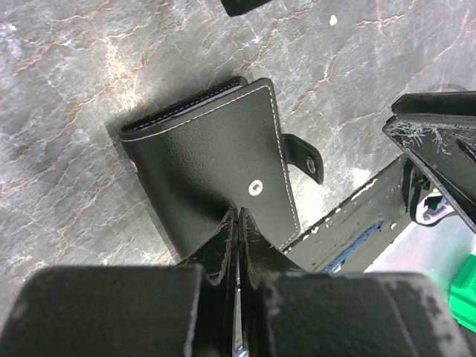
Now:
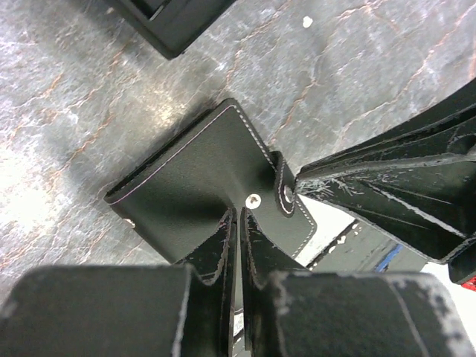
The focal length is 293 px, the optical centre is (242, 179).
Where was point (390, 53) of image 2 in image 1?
[386, 70]
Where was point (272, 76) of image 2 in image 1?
[295, 62]
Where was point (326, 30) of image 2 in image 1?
[345, 33]
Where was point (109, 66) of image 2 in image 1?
[159, 6]
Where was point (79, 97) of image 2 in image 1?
[123, 30]
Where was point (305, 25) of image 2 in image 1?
[330, 23]
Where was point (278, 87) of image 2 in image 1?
[297, 74]
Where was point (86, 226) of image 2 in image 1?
[98, 169]
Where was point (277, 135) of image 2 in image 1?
[286, 119]
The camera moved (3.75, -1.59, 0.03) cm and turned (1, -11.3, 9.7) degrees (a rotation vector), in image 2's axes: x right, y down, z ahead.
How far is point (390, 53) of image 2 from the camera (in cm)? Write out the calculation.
In image 1: (386, 70)
Lens distortion: small
Corrected for the turn = (386, 70) rotated by (-1, 11.3, -9.7) degrees = (441, 32)
Shift in x = 441 - 390 = 51 px
Pixels from centre = 441 - 242 = 199 px
Depth = (focal length * move right - pixels from centre * move ahead) / shift = (293 * 3.75 - 199 * 0.03) / 51 = (1098.75 - 5.97) / 51 = 1092.78 / 51 = 21.4 cm
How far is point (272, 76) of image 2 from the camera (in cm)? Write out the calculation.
In image 1: (295, 62)
Lens distortion: small
Corrected for the turn = (295, 62) rotated by (-1, 11.3, -9.7) degrees = (335, 50)
Shift in x = 335 - 272 = 63 px
Pixels from centre = 335 - 242 = 93 px
Depth = (focal length * move right - pixels from centre * move ahead) / shift = (293 * 3.75 - 93 * 0.03) / 63 = (1098.75 - 2.79) / 63 = 1095.96 / 63 = 17.4 cm
